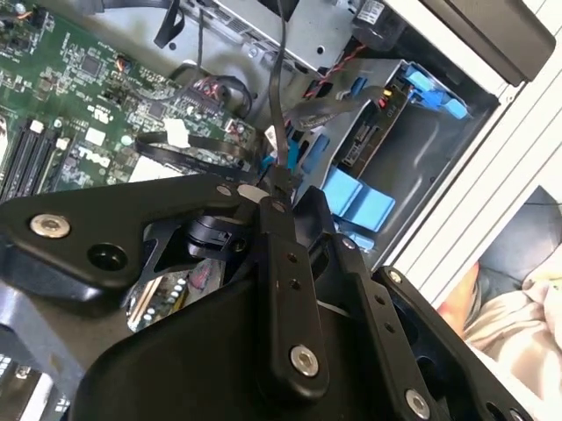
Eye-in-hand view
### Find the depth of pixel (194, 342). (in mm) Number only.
65

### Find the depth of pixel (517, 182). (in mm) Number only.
460

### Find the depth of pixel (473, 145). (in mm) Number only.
217

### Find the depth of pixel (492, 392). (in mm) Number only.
83

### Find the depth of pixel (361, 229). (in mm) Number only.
241

